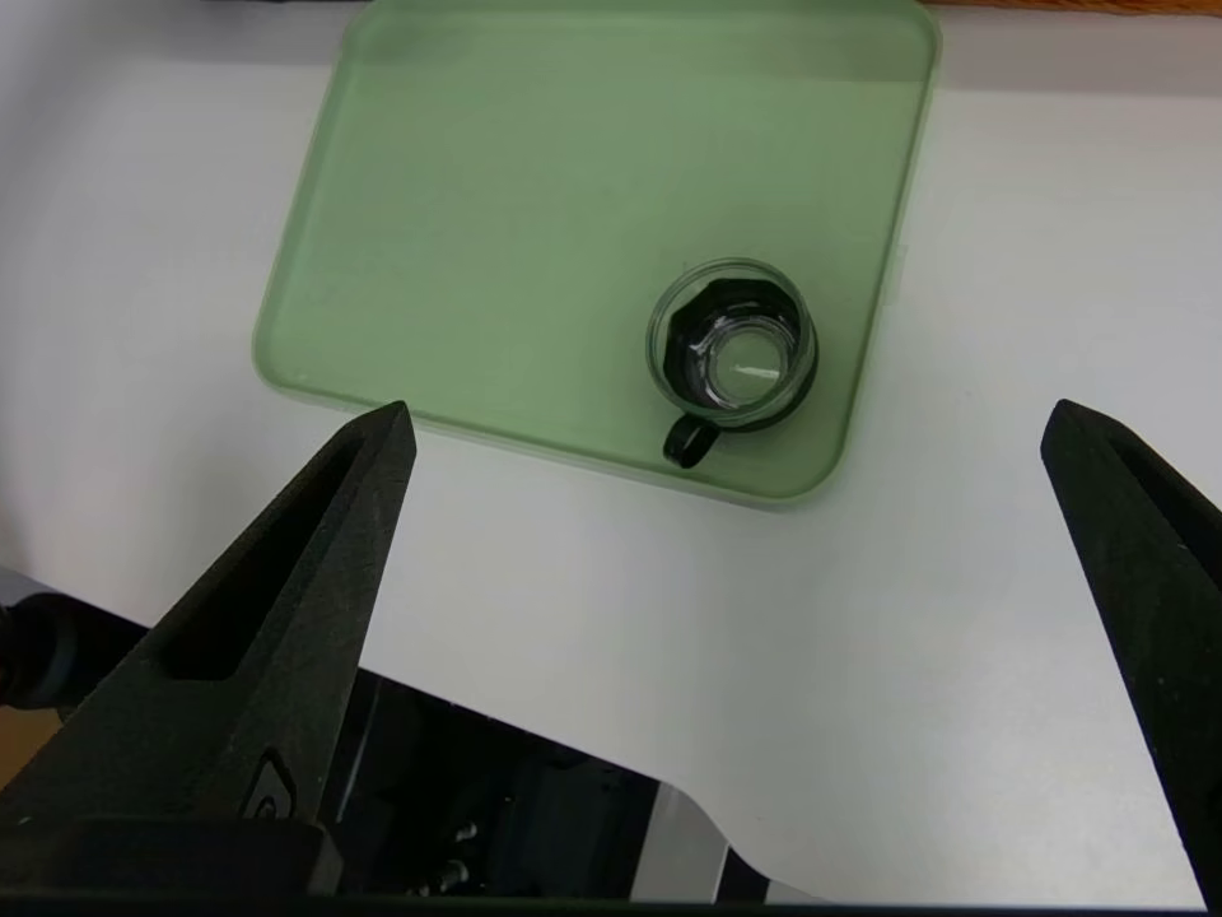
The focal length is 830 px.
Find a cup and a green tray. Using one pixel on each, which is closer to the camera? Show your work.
Cup: at (730, 329), depth ~ 41.8 cm
Green tray: at (577, 144), depth ~ 47.9 cm
Compare the depths: 41.8 < 47.9
Closer: cup
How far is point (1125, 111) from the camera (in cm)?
38.4
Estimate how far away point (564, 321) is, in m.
0.462
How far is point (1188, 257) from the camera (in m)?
0.364
